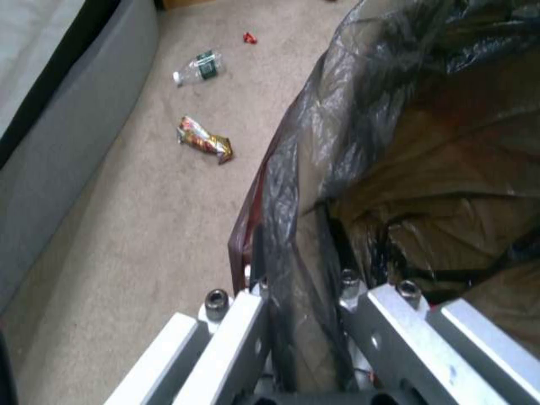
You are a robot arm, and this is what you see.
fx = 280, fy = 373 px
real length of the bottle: 7.4in
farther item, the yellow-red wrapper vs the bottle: the bottle
